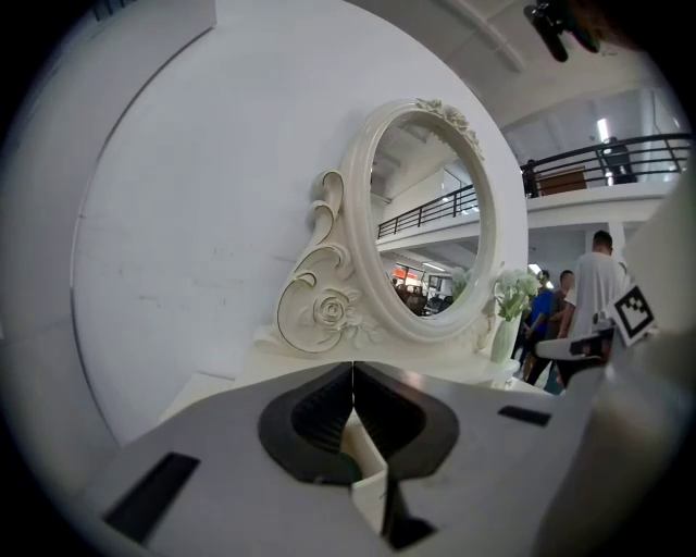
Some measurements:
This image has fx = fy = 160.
(1) how far away is the point at column 218, row 198 from the camera in this shot
I need it in millimeters.
Solution: 235
(2) Tell me the distance between the camera and the point at column 274, row 184. I need it in millimeters.
Solution: 267
(3) 100 millimeters: is the point at column 395, row 390 farther than that from the camera?
Solution: No.
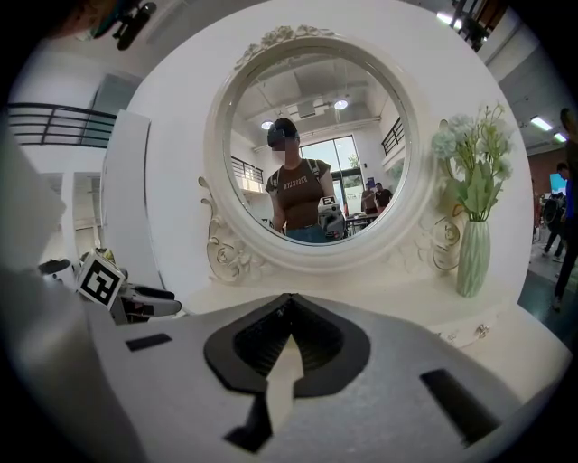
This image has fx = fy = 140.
(4) how far away is the point at column 281, row 290 from the camera in this shot
I need it in millimeters.
Solution: 307
(5) Tell me the distance between the camera and the point at column 410, row 290. I need it in millimeters.
Solution: 200
(6) 100 millimeters: is the point at column 209, row 115 farther than that from the camera?
Solution: Yes.
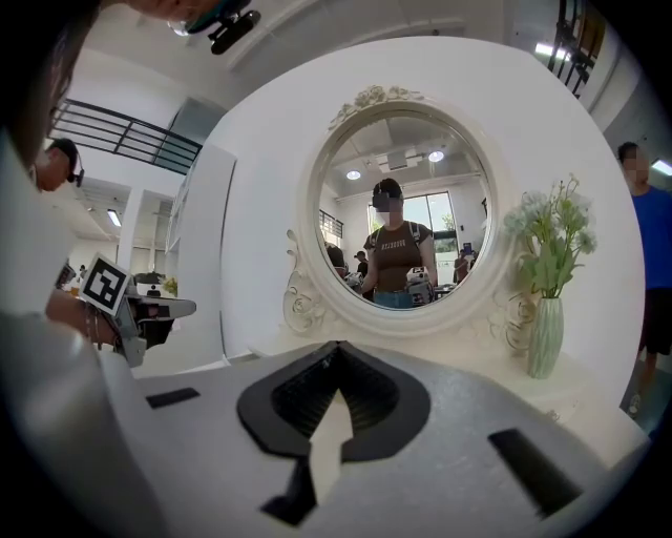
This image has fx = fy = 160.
(7) how far away is the point at column 474, row 271 from the camera in this shot
I need it in millimeters.
Solution: 255
(8) Tell me the distance between the camera and the point at column 317, row 284. I need it in millimeters.
Solution: 399
(9) 300 millimeters: is the point at column 361, row 140 farther than that from the camera?
Solution: Yes.
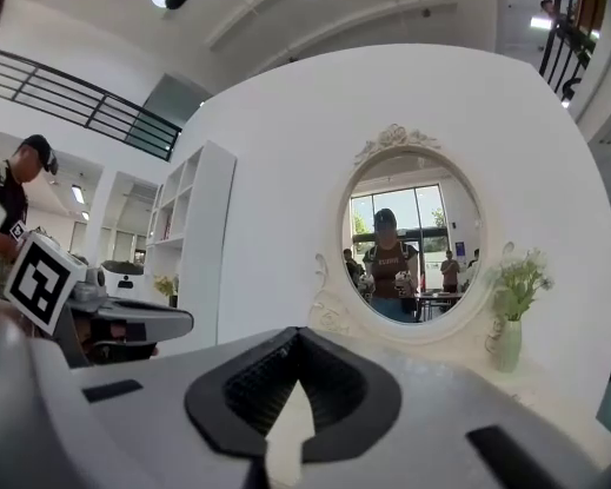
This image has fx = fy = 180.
(10) how far away is the point at column 373, row 328 from the camera in this shot
I need it in millimeters.
Solution: 488
(11) Tell me the distance between the camera and the point at column 152, row 326. I need it in millimeters.
Solution: 128
(12) 500 millimeters: is the point at column 353, row 262 farther than that from the camera?
Solution: Yes.
